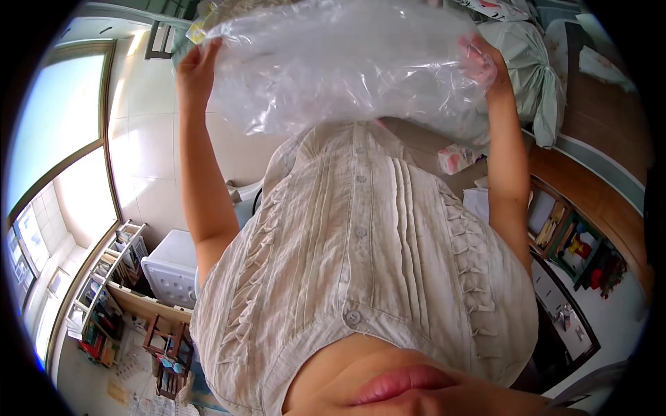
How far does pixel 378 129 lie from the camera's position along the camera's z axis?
41.7 centimetres

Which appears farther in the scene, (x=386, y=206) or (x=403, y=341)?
(x=386, y=206)

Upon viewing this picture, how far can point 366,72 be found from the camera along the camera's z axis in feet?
0.950

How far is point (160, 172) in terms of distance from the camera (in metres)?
1.917

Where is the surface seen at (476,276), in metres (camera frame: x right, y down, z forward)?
(0.150, 0.064, 0.184)

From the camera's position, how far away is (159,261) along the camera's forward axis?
1.072 m

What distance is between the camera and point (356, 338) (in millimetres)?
152

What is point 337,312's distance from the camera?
0.166m

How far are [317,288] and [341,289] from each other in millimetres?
23

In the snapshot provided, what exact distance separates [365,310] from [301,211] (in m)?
0.138

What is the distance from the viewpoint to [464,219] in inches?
8.63

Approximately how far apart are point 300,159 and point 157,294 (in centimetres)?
173.6

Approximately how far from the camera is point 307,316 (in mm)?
168

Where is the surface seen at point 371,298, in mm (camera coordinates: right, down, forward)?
(31, 70, 172)

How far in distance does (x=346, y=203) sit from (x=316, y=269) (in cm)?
9.6

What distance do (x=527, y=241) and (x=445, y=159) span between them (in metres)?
1.289

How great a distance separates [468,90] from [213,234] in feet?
1.456

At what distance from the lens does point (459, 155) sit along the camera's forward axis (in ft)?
4.319

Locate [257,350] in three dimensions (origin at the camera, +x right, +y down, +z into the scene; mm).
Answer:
(-71, 123, 158)
